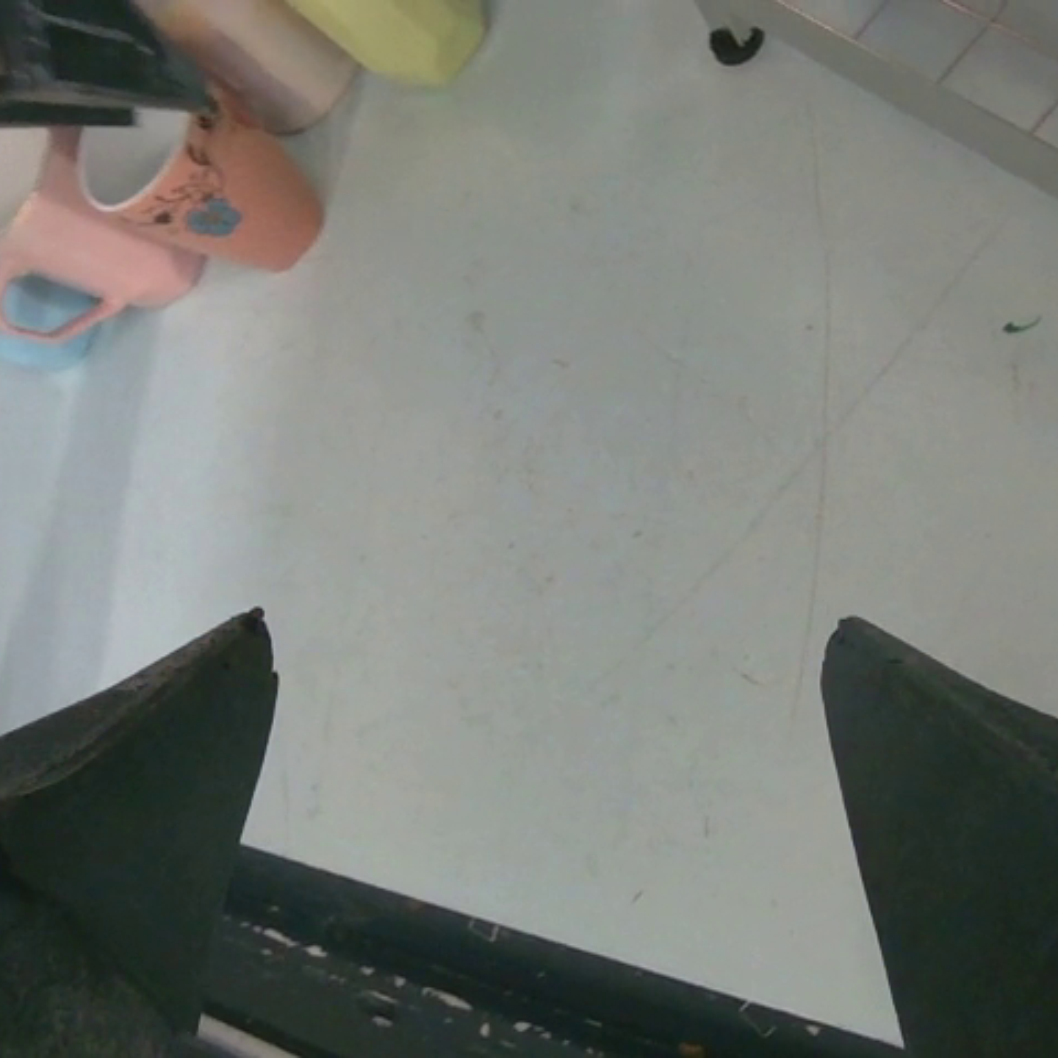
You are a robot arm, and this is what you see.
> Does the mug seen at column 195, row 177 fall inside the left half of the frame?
Yes
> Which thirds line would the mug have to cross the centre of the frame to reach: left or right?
Right
